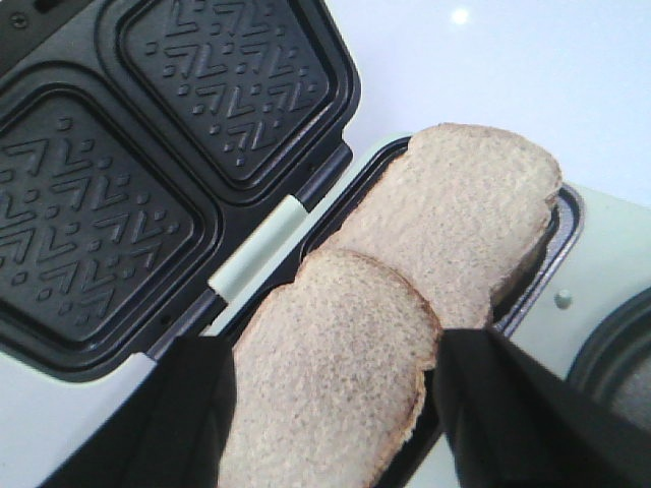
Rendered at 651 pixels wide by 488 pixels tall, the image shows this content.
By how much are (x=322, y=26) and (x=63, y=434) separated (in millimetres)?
335

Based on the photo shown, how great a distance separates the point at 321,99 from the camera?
320 millimetres

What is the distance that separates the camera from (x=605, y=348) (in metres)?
0.206

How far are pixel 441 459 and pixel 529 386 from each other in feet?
0.522

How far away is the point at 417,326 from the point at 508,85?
0.873 ft

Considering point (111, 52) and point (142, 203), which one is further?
point (142, 203)

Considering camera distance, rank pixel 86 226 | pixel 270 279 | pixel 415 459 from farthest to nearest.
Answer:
pixel 270 279 > pixel 86 226 > pixel 415 459

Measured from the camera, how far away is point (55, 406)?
38.3 cm

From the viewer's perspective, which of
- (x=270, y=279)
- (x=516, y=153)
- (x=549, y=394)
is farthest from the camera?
(x=270, y=279)

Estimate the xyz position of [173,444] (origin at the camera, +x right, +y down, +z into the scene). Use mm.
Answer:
(-24, 34, 80)

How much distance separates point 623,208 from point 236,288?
0.216 meters

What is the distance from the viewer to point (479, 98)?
0.410 m

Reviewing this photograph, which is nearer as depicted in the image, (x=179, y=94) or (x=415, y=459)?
(x=415, y=459)

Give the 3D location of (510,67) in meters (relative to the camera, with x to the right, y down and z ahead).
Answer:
(0.155, -0.136, 0.418)

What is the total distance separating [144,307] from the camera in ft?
0.926

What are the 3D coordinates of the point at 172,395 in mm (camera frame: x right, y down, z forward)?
(-28, 30, 93)

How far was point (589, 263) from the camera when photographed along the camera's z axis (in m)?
0.244

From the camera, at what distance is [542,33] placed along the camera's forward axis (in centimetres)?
42.7

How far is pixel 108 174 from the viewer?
0.819 ft

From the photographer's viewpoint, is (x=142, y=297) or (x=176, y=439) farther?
(x=142, y=297)

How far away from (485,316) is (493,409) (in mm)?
156

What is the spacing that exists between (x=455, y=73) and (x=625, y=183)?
0.175m

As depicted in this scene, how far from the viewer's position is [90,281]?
0.261 m
